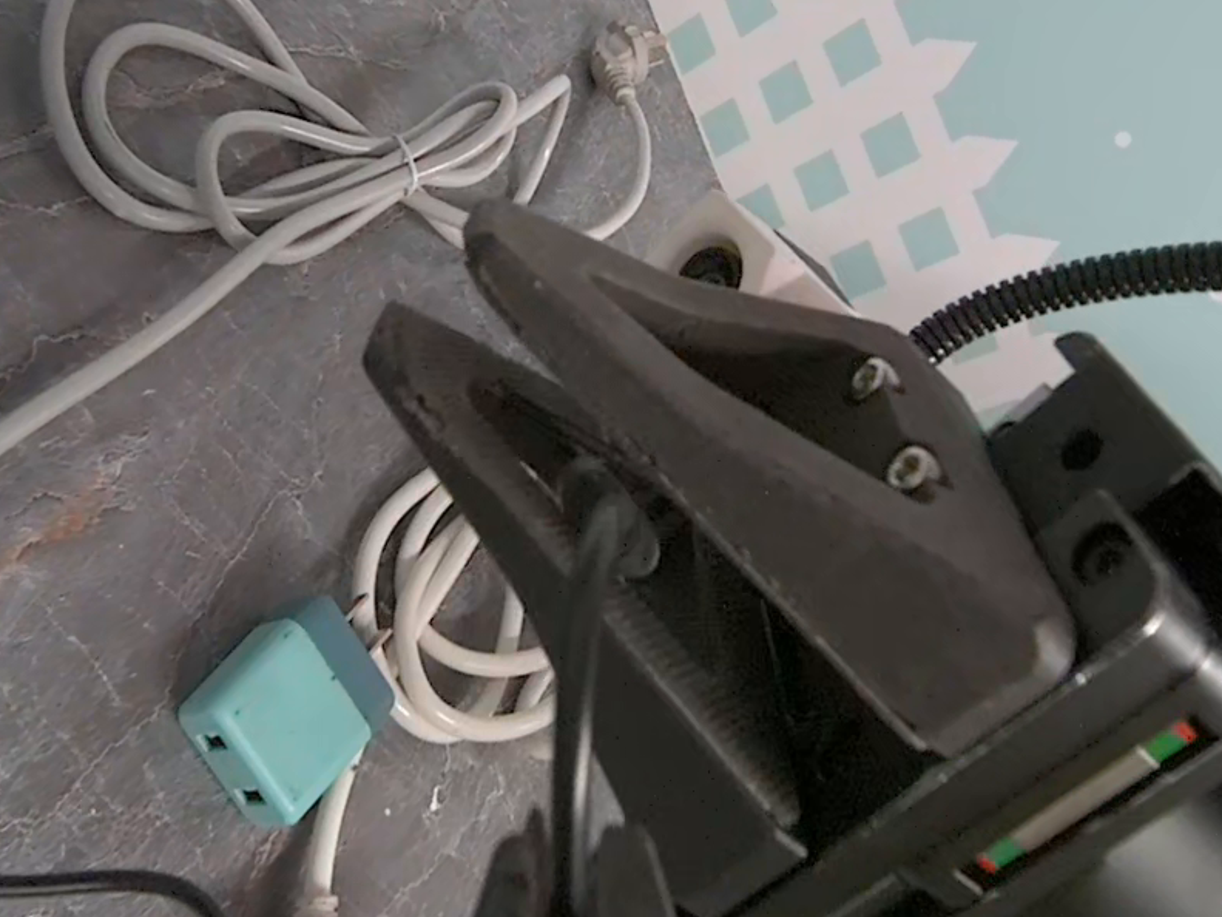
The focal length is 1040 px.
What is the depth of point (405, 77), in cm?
45.6
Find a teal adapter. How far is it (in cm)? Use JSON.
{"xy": [289, 709], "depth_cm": 28.3}
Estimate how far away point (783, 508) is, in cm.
12.3
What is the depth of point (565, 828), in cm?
8.9
